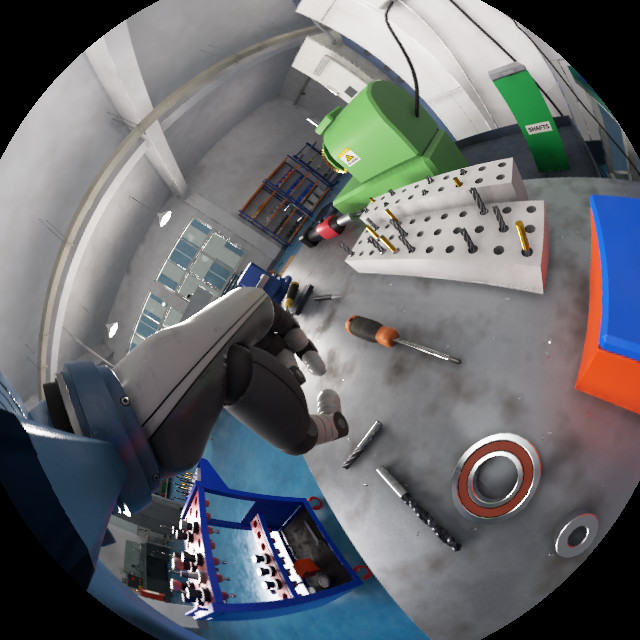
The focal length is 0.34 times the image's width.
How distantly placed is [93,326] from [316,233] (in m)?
7.184

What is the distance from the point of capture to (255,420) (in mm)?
100

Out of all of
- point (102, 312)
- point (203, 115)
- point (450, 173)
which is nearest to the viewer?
point (450, 173)

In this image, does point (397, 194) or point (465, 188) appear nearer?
point (465, 188)

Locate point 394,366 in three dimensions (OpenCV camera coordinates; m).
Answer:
(0.099, 0.062, 0.269)

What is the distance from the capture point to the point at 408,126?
32.2 centimetres

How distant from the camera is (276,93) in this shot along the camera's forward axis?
470.4cm

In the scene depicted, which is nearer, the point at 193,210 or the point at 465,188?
the point at 465,188

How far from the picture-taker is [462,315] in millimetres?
219

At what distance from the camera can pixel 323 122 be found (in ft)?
1.432

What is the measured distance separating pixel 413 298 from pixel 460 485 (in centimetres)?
25.3

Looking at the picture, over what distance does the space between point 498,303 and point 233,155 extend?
778.2 centimetres

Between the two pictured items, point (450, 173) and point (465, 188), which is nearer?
point (465, 188)

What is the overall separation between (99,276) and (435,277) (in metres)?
6.424

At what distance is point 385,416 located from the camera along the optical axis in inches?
9.39

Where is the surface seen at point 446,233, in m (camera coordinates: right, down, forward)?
(0.170, -0.116, 0.239)

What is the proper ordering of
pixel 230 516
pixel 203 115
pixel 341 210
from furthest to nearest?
pixel 203 115 > pixel 230 516 > pixel 341 210

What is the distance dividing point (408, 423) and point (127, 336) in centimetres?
795.1

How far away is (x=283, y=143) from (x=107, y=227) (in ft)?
19.591

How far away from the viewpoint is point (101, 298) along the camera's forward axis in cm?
374.5

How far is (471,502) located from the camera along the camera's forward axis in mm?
97

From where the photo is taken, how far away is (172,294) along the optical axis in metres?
5.449

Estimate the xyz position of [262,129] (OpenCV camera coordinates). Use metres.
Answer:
(-1.965, -6.510, 5.152)
